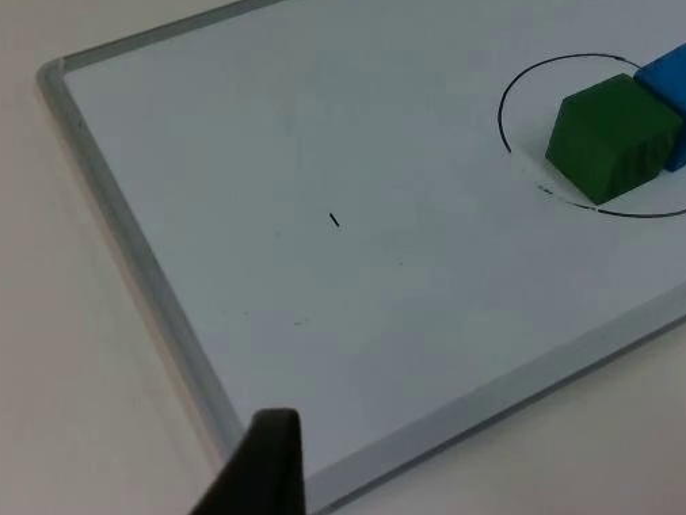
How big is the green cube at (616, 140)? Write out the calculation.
True span ≈ 7.5 cm
Edges: (570, 96), (654, 177)
Span in the image = √((654 - 570)² + (177 - 96)²) = 117 px
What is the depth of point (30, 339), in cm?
46.2
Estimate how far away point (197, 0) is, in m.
0.672
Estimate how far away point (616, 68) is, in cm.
59.3
